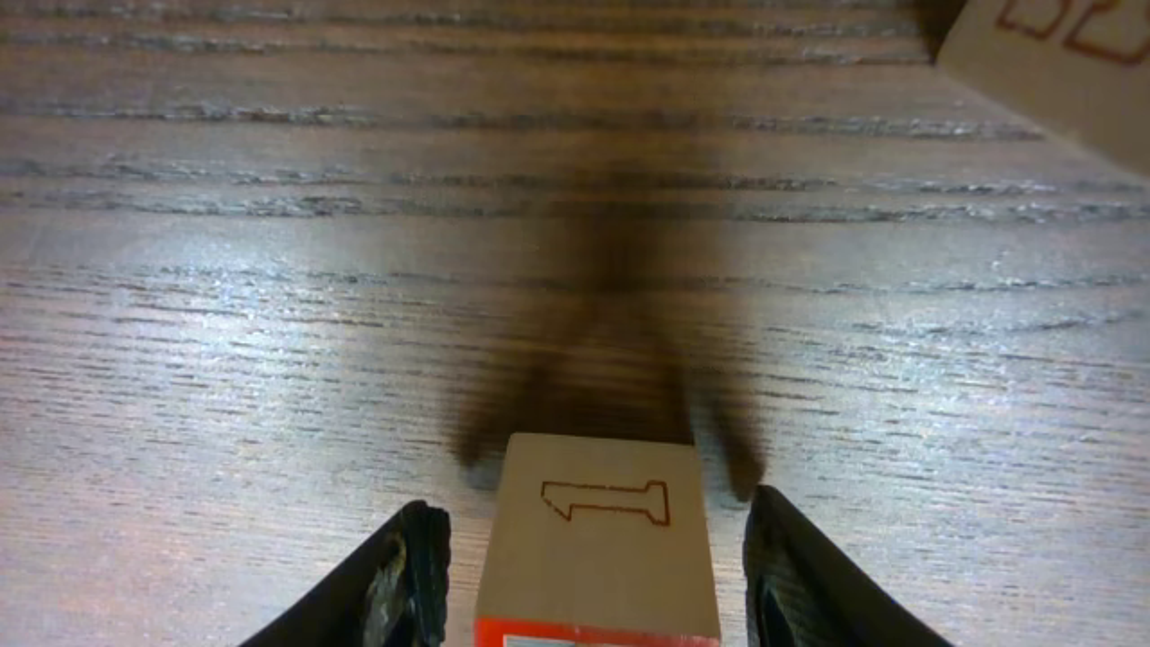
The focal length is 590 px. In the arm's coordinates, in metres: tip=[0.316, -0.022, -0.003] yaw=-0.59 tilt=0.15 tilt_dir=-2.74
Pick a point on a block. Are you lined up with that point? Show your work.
Block: pixel (597, 567)
Going straight down, the gripper lands at: (573, 496)
Gap right in the image ≈ 0.006 m
Gap up in the image ≈ 0.015 m, after correcting for the viewing angle (in raw pixels, the point is below the landing spot)
Image right, in the arm's axes = (cos(yaw), sin(yaw)) = (cos(-0.59), sin(-0.59)) = (0.831, -0.556)
Image up, in the arm's axes = (-sin(yaw), cos(yaw)) = (0.556, 0.831)
Move = gap right · image right + gap up · image up = 0.006 · (0.831, -0.556) + 0.015 · (0.556, 0.831) = (0.013, 0.009) m
Goal = tip + move = (0.316, -0.022) + (0.013, 0.009) = (0.329, -0.013) m
Distance to move = √(0.013² + 0.009²) = 0.016 m
Lined up (within 0.02 m)? 0.016 < 0.02, so yes
